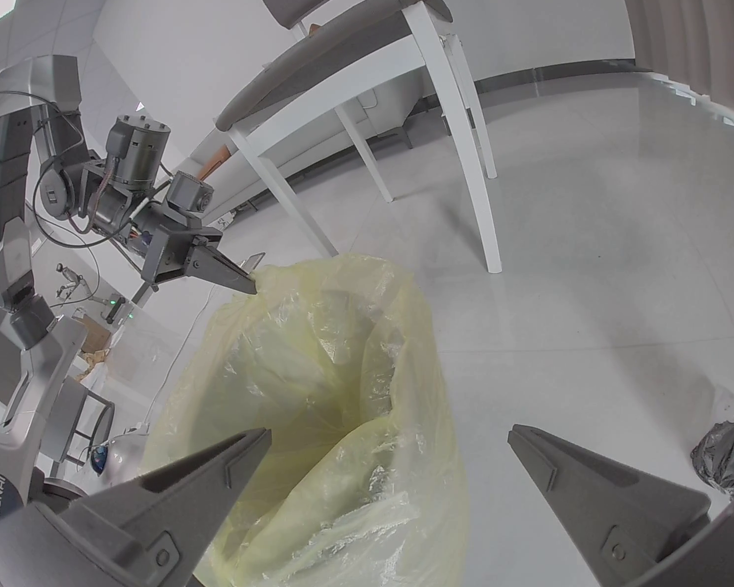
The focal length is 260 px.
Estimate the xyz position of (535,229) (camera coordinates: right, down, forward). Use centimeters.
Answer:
(34.2, -13.5, 45.2)

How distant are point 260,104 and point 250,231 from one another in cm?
131.4

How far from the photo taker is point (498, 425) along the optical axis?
28.2cm

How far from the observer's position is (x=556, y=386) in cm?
27.0

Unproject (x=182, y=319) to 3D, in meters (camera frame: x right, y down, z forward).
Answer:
(-0.948, 0.125, 1.154)

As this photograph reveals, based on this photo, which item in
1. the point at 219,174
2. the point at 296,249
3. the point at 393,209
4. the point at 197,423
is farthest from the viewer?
the point at 219,174

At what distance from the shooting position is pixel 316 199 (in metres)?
1.243

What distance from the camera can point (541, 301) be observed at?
0.355 metres

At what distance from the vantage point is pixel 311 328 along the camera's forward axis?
0.222 meters

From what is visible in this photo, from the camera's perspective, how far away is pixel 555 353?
0.296 m

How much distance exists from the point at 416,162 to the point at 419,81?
2.773 ft

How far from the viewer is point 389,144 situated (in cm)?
131.3

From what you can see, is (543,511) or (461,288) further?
(461,288)

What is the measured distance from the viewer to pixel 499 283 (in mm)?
422

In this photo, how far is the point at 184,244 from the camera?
20.2cm

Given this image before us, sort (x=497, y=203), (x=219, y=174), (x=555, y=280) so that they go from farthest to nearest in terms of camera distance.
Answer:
(x=219, y=174)
(x=497, y=203)
(x=555, y=280)

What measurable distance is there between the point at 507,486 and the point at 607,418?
150 mm

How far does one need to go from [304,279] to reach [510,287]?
0.353 meters

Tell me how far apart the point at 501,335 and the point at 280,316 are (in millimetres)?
317

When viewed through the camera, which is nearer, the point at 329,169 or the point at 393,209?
the point at 393,209

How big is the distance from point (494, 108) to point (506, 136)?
478 millimetres

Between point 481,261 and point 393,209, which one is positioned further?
point 393,209

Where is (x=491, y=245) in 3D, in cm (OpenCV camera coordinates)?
(20.8, -8.2, 39.7)
